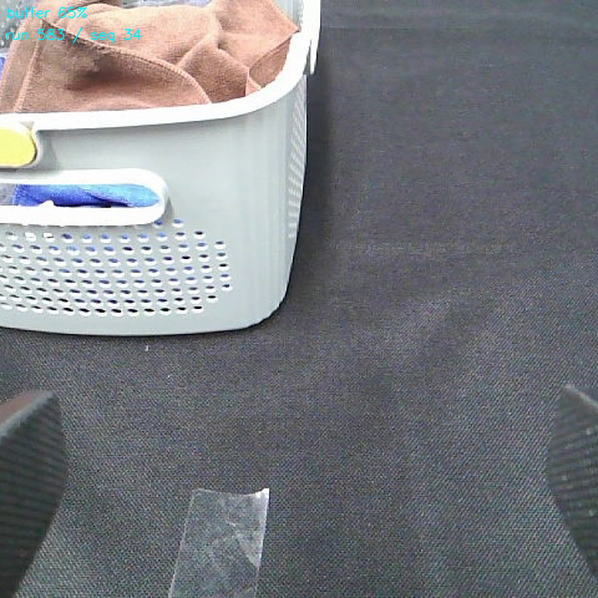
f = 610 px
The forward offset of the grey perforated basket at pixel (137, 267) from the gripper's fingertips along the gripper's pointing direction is 9.3 in.
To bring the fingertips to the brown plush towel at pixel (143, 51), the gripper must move 4.7 in to the left, 2.4 in up and 16.0 in forward.
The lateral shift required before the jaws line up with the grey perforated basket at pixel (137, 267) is 3.8 in to the left.
